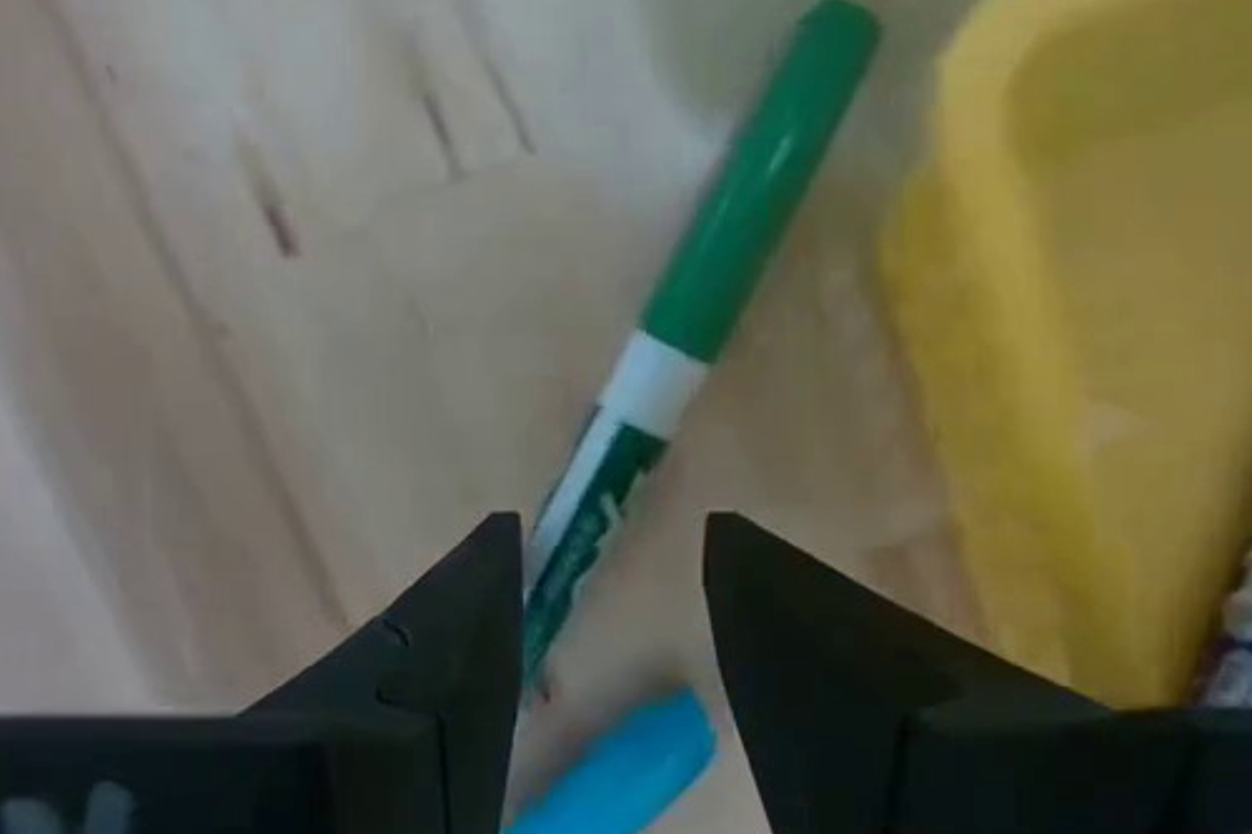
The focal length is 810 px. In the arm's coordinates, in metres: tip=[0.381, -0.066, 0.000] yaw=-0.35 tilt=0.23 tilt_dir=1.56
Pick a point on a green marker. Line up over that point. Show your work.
Green marker: pixel (697, 296)
Spot straight below the gripper: (612, 526)
Gap right in the picture ≈ 0.011 m
Gap up in the picture ≈ 0.033 m
Picture right, in the arm's axes = (cos(yaw), sin(yaw)) = (cos(-0.35), sin(-0.35)) = (0.939, -0.343)
Picture up, in the arm's axes = (-sin(yaw), cos(yaw)) = (0.343, 0.939)
Move = gap right × picture right + gap up × picture up = 0.011 × (0.939, -0.343) + 0.033 × (0.343, 0.939) = (0.022, 0.027) m
Target = tip + move = (0.381, -0.066) + (0.022, 0.027) = (0.403, -0.039) m
Distance to move = √(0.022² + 0.027²) = 0.035 m
Lined up before the move (within 0.02 m)? 0.035 ≥ 0.02, so no
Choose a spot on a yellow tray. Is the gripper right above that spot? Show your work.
Yellow tray: pixel (1098, 321)
Spot straight below the gripper: (612, 526)
Gap right in the picture ≈ 0.066 m
Gap up in the picture ≈ 0.029 m
Picture right, in the arm's axes = (cos(yaw), sin(yaw)) = (cos(-0.35), sin(-0.35)) = (0.939, -0.343)
Picture up, in the arm's axes = (-sin(yaw), cos(yaw)) = (0.343, 0.939)
Move = gap right × picture right + gap up × picture up = 0.066 × (0.939, -0.343) + 0.029 × (0.343, 0.939) = (0.072, 0.005) m
Target = tip + move = (0.381, -0.066) + (0.072, 0.005) = (0.453, -0.061) m
Distance to move = √(0.072² + 0.005²) = 0.072 m
Lined up (within 0.02 m)? 0.072 ≥ 0.02, so no
